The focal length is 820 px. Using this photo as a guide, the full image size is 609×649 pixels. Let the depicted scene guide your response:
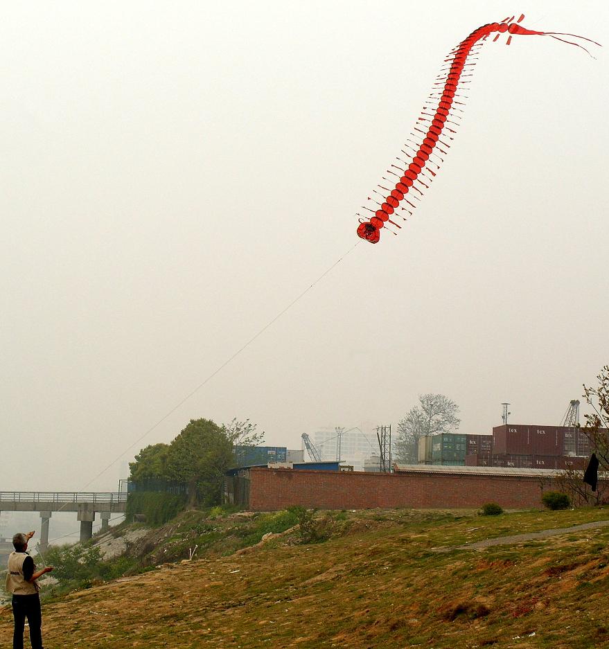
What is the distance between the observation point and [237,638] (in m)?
18.4

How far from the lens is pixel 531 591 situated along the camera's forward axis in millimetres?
16125

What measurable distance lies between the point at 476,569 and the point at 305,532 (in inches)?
760

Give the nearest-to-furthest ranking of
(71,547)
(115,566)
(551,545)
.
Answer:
(551,545) → (115,566) → (71,547)

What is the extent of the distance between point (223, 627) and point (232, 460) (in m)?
56.5

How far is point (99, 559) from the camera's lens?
6450 cm

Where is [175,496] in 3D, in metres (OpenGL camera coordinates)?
(-12.25, -16.39, -78.00)

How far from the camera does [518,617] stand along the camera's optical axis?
14.6 m

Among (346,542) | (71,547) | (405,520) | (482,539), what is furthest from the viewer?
(71,547)

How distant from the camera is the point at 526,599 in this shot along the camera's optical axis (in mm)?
15648

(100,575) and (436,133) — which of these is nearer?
(436,133)

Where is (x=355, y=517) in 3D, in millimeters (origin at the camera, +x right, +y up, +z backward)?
(2719, -10251, -43531)

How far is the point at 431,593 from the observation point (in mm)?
18375

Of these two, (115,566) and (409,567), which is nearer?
(409,567)

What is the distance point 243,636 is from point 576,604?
7.75 m

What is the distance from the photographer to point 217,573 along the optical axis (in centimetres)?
2917

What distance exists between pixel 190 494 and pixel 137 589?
1885 inches

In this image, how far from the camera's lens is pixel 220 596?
2447 cm

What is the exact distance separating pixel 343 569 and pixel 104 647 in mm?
8243

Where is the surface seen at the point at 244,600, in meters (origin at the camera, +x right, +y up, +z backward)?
(-1.70, -7.88, -23.45)

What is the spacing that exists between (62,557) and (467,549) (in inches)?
1785

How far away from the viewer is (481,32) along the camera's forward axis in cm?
2288

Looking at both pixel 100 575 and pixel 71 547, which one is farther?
pixel 71 547
